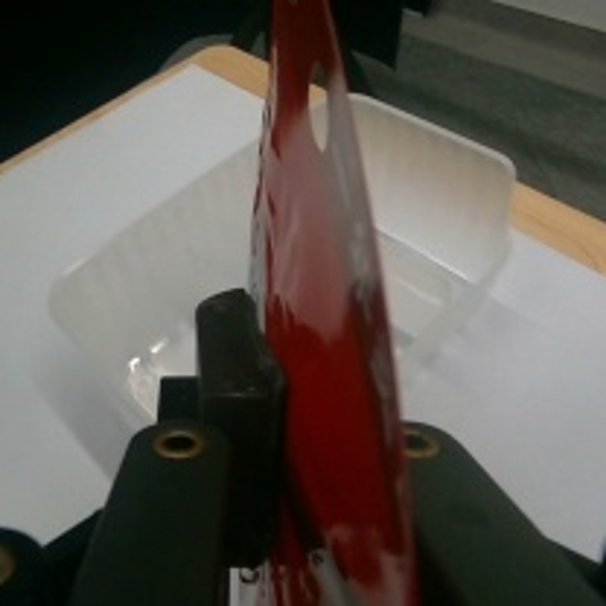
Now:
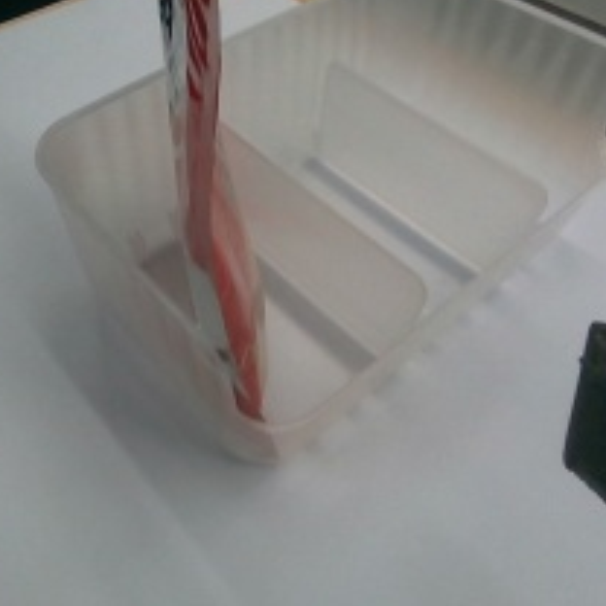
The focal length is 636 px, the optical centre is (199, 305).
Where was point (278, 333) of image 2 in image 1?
hidden
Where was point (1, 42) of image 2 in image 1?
[28, 170]
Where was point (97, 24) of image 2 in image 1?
[105, 145]
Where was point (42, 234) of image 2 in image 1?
[69, 338]
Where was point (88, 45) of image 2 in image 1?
[98, 165]
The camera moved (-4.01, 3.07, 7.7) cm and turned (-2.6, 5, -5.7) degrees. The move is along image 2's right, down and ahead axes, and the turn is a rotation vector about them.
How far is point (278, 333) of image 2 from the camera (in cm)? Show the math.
Match in image 1: hidden, so can't triangulate
Depth ≈ 29.5 cm
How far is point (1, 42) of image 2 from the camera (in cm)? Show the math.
Match in image 1: (28, 170)
Lens distortion: small
Without the rotation = (28, 170) rotated by (2.6, -5, 5.7) degrees = (-19, 116)
Parallax in y = 116 − 42 = 74 px
Pixels from centre = 116 − 305 = -189 px
Depth = (focal length × move down − pixels from centre × move ahead) ÷ parallax = (636 × 3.07 − (-189) × 7.7) ÷ 74 = (1952.52 − (-1455.3)) ÷ 74 = 3407.82 ÷ 74 = 46.1 cm
